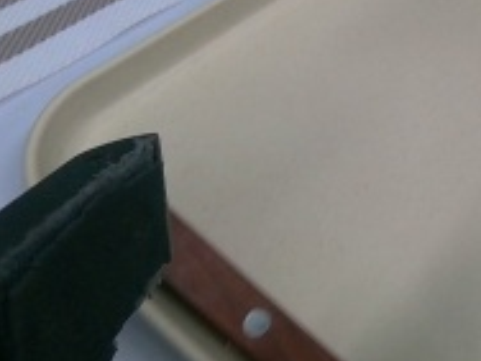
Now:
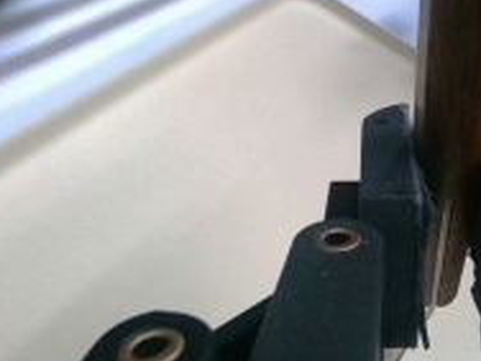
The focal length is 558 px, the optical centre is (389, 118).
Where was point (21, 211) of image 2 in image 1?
[331, 8]
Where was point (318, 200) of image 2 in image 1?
out of view
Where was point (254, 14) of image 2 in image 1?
out of view
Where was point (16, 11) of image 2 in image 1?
out of view
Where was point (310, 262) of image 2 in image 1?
on the gripper
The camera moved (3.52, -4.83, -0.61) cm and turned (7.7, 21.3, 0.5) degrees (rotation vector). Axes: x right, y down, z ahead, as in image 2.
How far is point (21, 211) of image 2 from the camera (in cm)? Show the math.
Same point in image 1: (331, 8)
Lens distortion: small
Without the rotation = (331, 8) rotated by (-7.7, -21.3, -0.5) degrees = (104, 78)
Parallax in y = 78 − 211 = -133 px
Pixels from centre = 78 − 118 = -40 px
Depth = (focal length × move down − pixels from centre × move ahead) / parallax = (558 × (-4.83) − (-40) × (-0.61)) / (-133) = (-2695.14 − 24.4) / (-133) = -2719.54 / (-133) = 20.4 cm
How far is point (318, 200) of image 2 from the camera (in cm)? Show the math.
Same point in image 1: out of view, so can't triangulate
Estimated depth ≈ 27.5 cm
